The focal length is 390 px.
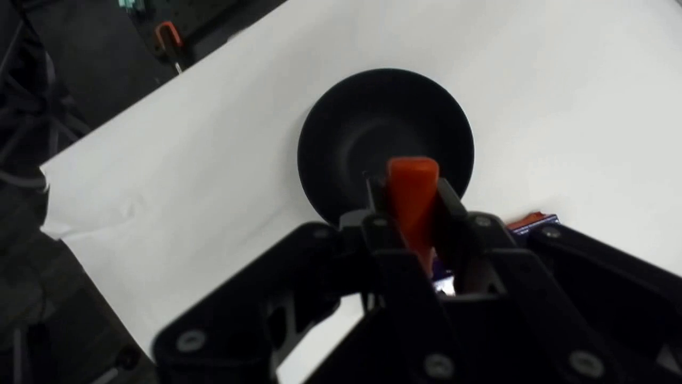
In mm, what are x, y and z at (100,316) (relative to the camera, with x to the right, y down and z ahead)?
(-822, 416, 1325)

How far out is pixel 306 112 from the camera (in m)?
0.480

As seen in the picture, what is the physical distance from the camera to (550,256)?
11.5 centimetres

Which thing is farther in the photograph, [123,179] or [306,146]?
[123,179]

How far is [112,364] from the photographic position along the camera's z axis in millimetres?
1295

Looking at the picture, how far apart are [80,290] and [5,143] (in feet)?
1.791

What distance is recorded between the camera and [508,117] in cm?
44.3

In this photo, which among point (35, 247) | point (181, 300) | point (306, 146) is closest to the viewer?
point (306, 146)

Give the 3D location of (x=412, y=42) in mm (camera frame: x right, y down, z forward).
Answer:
(83, -181, 469)

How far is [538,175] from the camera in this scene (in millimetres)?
430

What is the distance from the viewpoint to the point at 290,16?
497 millimetres

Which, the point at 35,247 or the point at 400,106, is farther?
the point at 35,247

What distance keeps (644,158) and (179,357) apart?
19.44 inches

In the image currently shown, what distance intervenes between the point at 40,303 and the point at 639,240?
169.6 centimetres

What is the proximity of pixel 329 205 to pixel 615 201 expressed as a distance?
30.5 cm

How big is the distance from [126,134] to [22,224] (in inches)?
49.68

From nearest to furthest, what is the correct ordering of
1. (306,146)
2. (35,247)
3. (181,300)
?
(306,146)
(181,300)
(35,247)

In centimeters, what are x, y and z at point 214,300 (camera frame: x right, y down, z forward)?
(-3.0, 2.5, 9.1)

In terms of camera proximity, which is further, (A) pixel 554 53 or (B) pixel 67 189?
(B) pixel 67 189

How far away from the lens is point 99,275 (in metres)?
0.497

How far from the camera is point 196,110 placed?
19.73 inches

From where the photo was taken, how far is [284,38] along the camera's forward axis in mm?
495

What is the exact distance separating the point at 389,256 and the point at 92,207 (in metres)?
0.532
